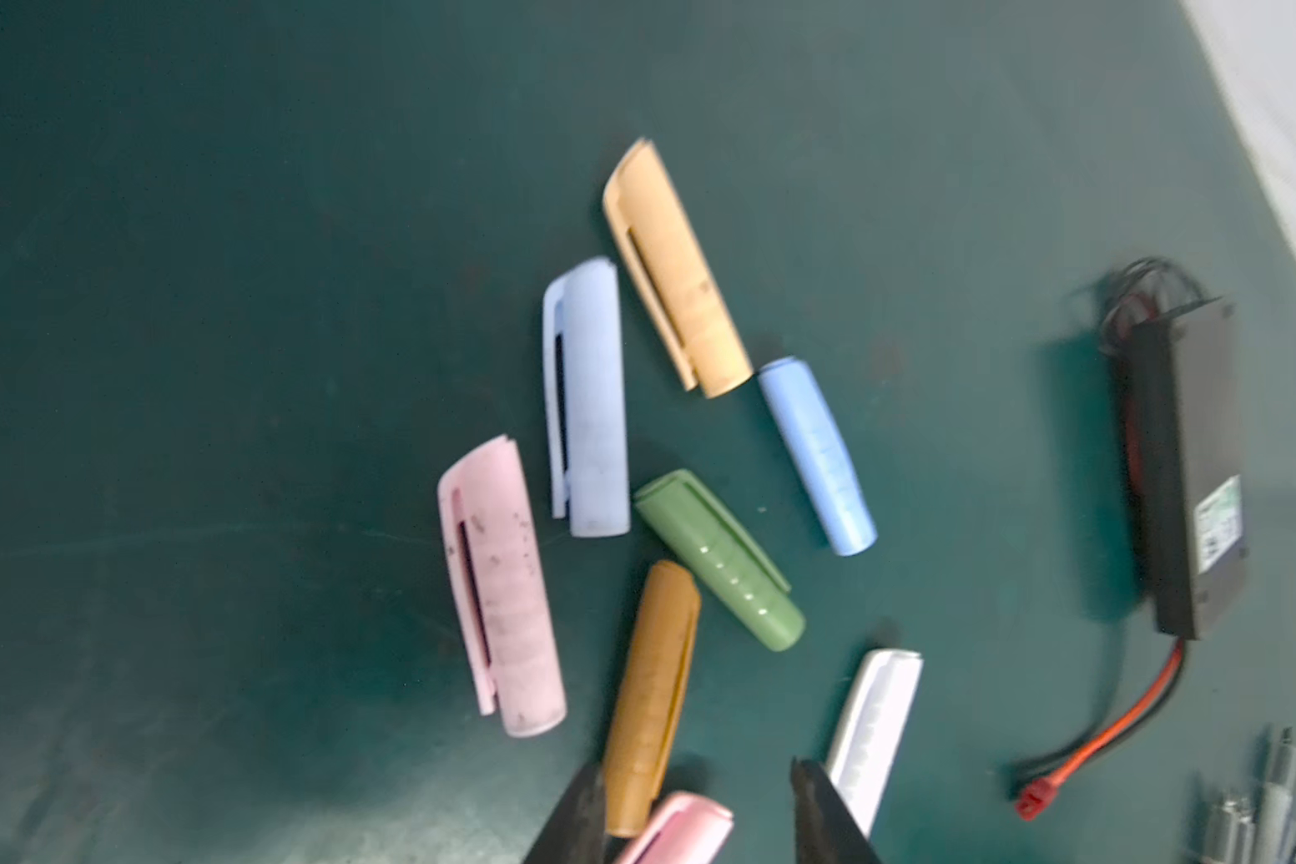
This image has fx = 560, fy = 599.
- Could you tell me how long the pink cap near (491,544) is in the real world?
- 6 cm
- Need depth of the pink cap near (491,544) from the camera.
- 11 cm
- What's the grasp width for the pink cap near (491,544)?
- 2 cm
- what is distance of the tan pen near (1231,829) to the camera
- 33 cm
